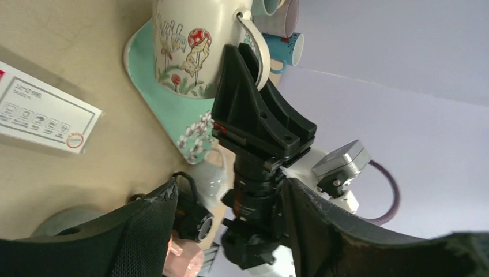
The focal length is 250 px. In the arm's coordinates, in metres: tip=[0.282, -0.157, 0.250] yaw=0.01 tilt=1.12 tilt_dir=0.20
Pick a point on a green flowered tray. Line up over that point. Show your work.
Green flowered tray: at (182, 112)
Spot straight below the gripper: (33, 106)
Error right in the image: about 0.217 m
Error up in the image: about -0.131 m
Image right, in the arm's axes = (cos(yaw), sin(yaw)) = (cos(0.01), sin(0.01)) = (1.000, 0.010)
Image up, in the arm's axes = (-sin(yaw), cos(yaw)) = (-0.010, 1.000)
Move = error right * image right + error up * image up = 0.217 * (1.000, 0.010) + (-0.131) * (-0.010, 1.000) = (0.218, -0.129) m
New position = tip + move = (0.282, -0.157) + (0.218, -0.129) = (0.500, -0.286) m
Distance to move = sqrt(0.218^2 + (-0.129)^2) = 0.253 m
Lined up before the move (within 0.02 m)? 0.253 >= 0.02, so no
